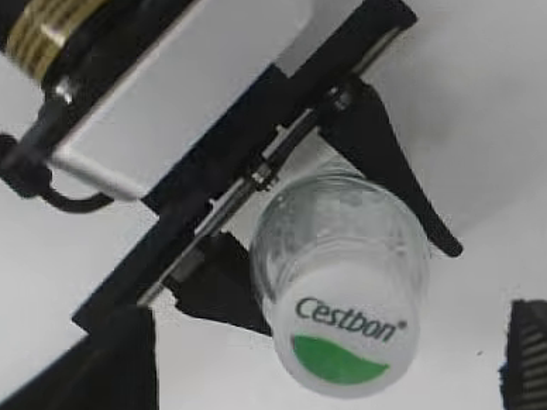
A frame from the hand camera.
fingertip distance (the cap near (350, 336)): 0.9 inches
